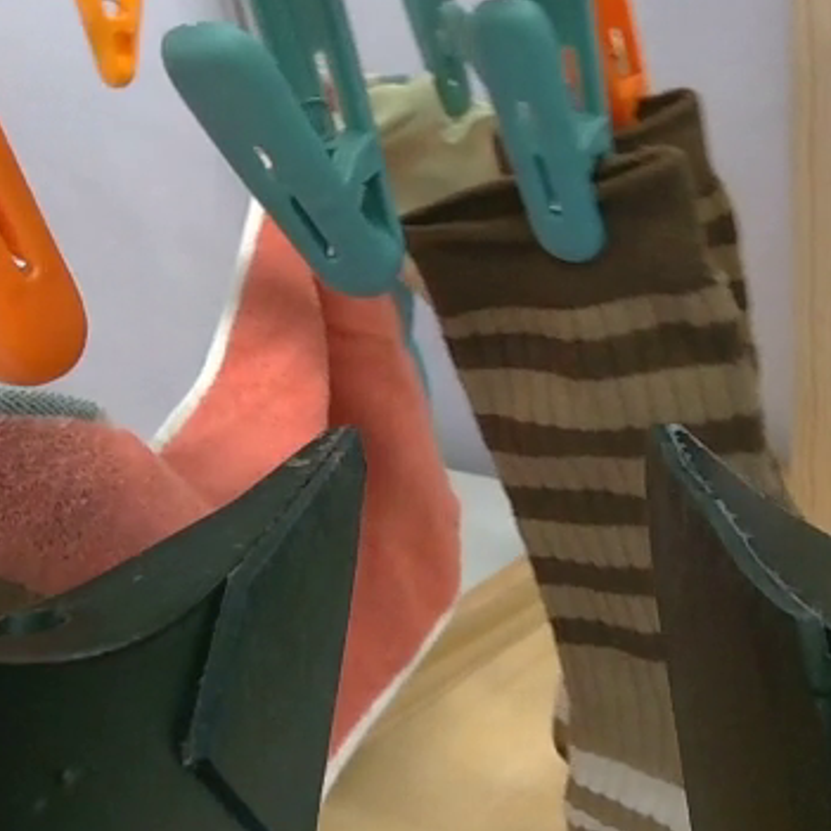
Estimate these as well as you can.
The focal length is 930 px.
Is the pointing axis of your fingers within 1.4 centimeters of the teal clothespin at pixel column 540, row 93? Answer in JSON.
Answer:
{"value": false}
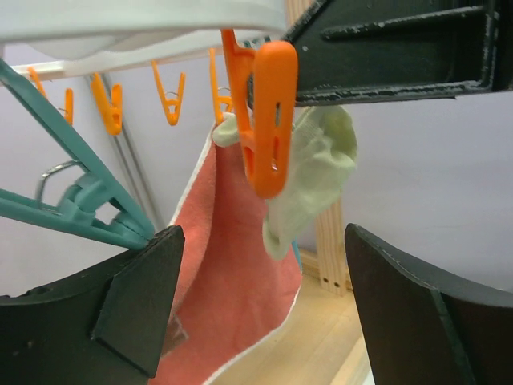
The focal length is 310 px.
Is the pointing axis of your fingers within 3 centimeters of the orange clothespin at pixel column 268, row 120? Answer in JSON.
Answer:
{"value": false}
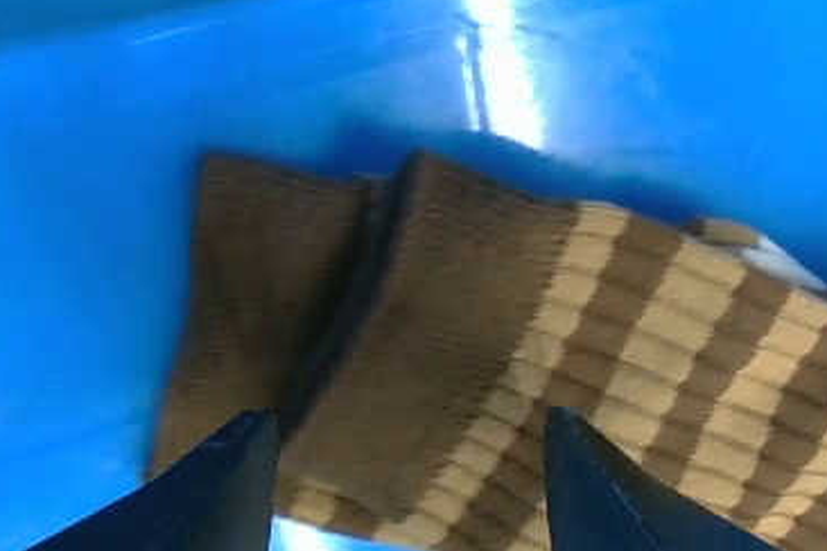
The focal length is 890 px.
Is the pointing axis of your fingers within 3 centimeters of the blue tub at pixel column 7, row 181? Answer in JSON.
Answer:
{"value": false}
